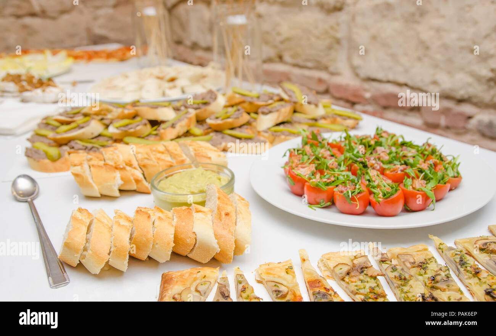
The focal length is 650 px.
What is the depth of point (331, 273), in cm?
67.7
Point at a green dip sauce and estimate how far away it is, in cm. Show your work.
Pixel: (192, 181)
Endpoints: (158, 185), (228, 177)
Apparent span = sqrt((228 - 158)^2 + (185 - 177)^2) = 70 px
Real span: about 8.6 cm
Depth = focal length * real span / apparent span = 650 * 8.6 / 70 = 79.9 cm
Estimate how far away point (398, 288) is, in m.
0.639
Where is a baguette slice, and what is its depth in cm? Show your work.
Pixel: (223, 222)
Endpoints: (214, 185), (228, 263)
Apparent span = sqrt((228 - 214)^2 + (263 - 185)^2) = 79 px
Real span: about 8.5 cm
Depth = focal length * real span / apparent span = 650 * 8.5 / 79 = 69.9 cm
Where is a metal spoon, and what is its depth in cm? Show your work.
Pixel: (50, 255)
Endpoints: (19, 175), (61, 286)
Apparent span = sqrt((61 - 19)^2 + (286 - 175)^2) = 119 px
Real span: about 13.4 cm
Depth = focal length * real span / apparent span = 650 * 13.4 / 119 = 73.2 cm
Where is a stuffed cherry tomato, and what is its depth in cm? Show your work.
Pixel: (354, 200)
Endpoints: (334, 195), (368, 203)
Apparent span = sqrt((368 - 334)^2 + (203 - 195)^2) = 35 px
Real span: about 4.0 cm
Depth = focal length * real span / apparent span = 650 * 4.0 / 35 = 74.3 cm
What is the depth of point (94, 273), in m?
0.682
